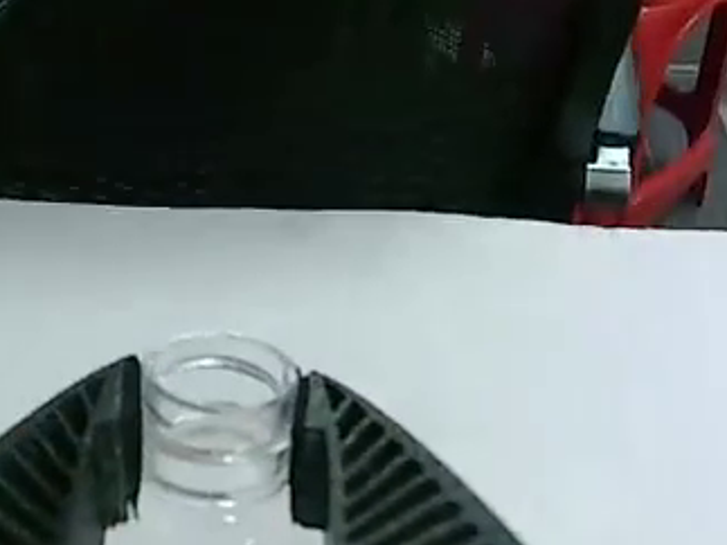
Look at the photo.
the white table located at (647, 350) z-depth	43.3 centimeters
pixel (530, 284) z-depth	46.0 centimeters
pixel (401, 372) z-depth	42.0 centimeters
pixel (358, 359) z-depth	42.6 centimeters
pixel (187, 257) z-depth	47.1 centimeters
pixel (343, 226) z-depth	48.7 centimeters
